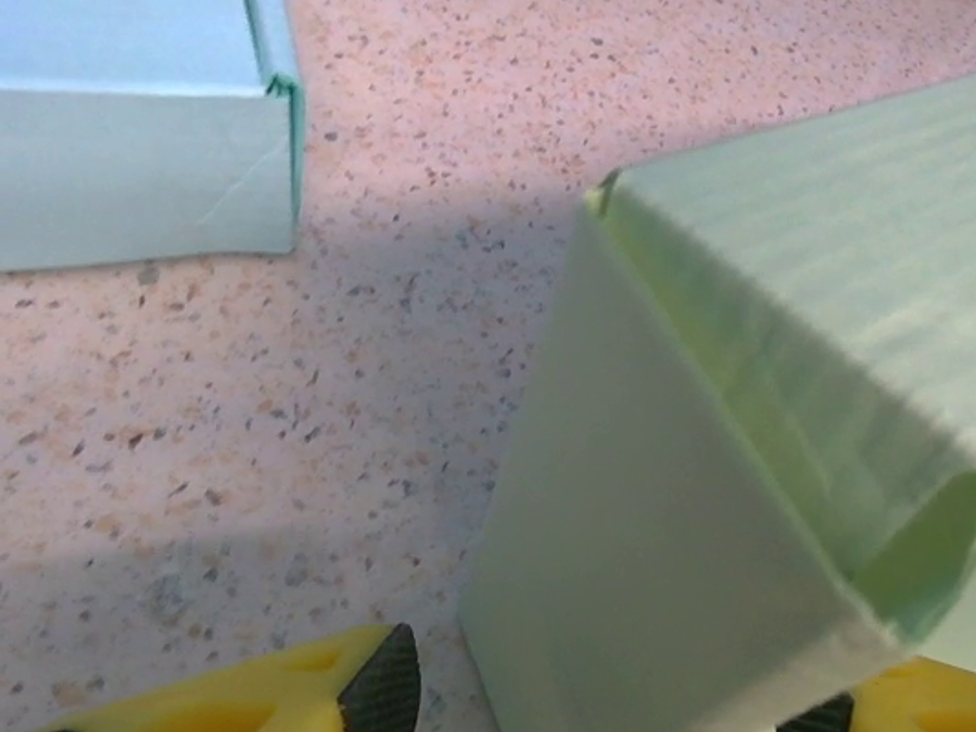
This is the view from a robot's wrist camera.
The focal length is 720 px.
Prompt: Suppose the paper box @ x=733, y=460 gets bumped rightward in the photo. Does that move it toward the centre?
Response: no

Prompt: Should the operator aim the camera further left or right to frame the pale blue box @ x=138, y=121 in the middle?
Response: left

